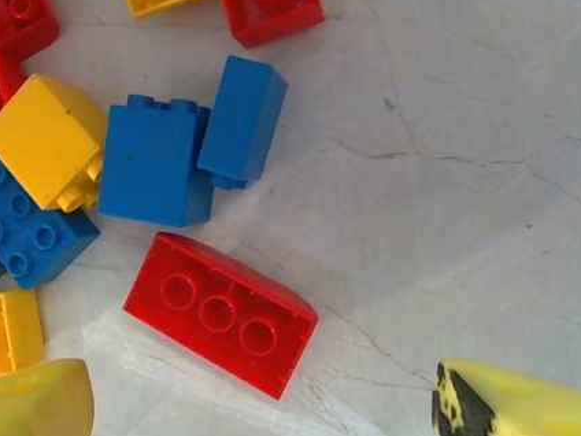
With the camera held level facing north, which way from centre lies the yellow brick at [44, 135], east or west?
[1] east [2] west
2
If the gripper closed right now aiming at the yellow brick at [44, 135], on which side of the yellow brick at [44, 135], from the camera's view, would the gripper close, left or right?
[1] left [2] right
2
